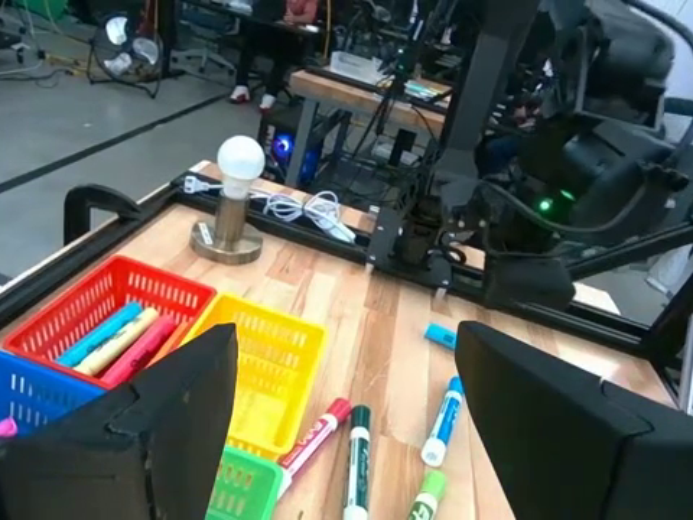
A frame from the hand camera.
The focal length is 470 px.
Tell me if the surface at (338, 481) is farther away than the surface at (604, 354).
No.
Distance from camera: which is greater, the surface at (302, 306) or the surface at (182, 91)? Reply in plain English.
My answer is the surface at (182, 91).
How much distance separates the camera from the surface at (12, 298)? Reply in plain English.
Roughly 0.428 metres.
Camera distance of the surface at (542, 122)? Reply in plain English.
That's 0.370 metres.
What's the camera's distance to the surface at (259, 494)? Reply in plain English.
It's roughly 0.314 metres from the lens.
